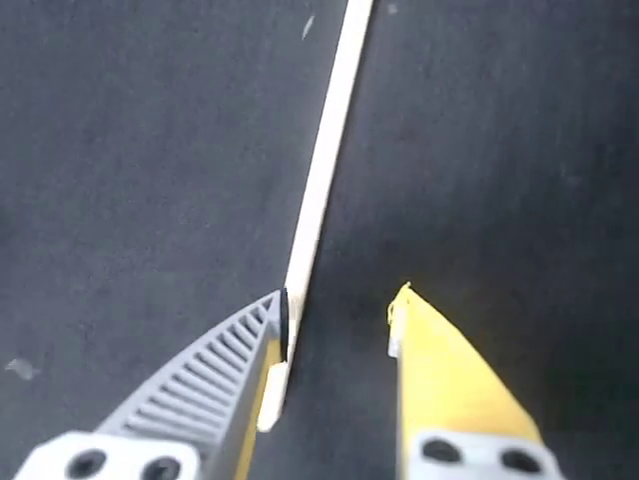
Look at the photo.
<question>I'm wondering how far the spot at (216,61) is from the loose wooden chopstick at (319,180). Answer in a sentence.</question>
<answer>The distance is about 47 mm.</answer>
<question>Let me know the depth of the loose wooden chopstick at (319,180). Answer in a sentence.</question>
<answer>I'd say 135 mm.</answer>
<question>Which one is more distant from the lens: the spot at (51,156) or the spot at (525,232)? Answer in a sentence.</question>
<answer>The spot at (51,156) lies farther out.</answer>
<question>If I'm looking through this camera, how far away is the spot at (360,249)? Answer in a sentence.</question>
<answer>I'd say 137 mm.</answer>
